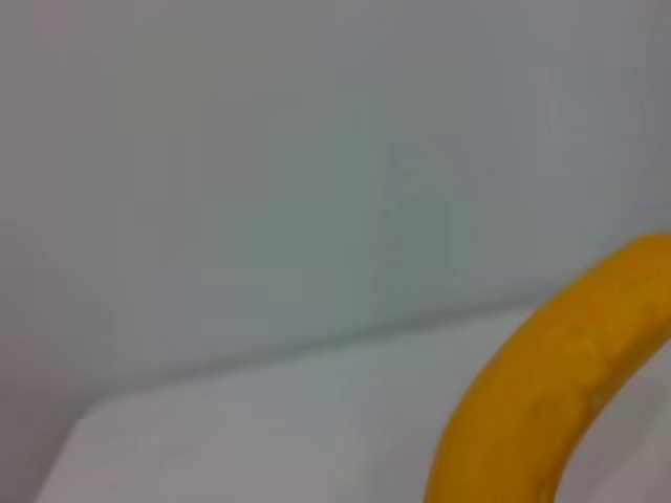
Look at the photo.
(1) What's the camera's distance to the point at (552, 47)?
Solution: 13.7 inches
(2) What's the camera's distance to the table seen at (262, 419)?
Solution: 17.0 inches
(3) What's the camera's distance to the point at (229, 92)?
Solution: 13.9 inches
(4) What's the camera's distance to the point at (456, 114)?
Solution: 14.8 inches
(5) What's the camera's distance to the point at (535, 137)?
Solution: 15.4 inches
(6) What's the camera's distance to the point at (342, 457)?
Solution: 15.3 inches
